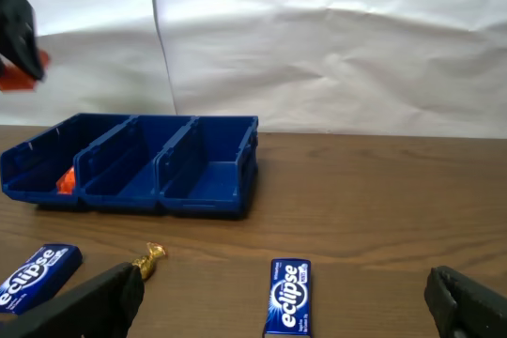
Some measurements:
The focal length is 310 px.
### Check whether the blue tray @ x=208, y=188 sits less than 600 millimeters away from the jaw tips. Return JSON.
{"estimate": true}

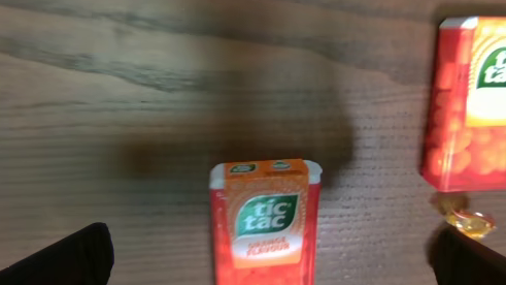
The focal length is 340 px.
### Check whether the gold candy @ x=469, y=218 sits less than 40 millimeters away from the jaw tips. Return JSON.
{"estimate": false}

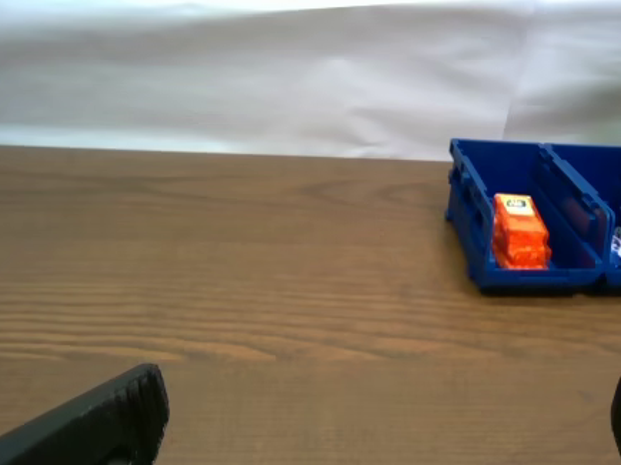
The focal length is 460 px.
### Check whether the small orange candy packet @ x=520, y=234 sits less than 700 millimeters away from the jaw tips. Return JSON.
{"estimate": true}

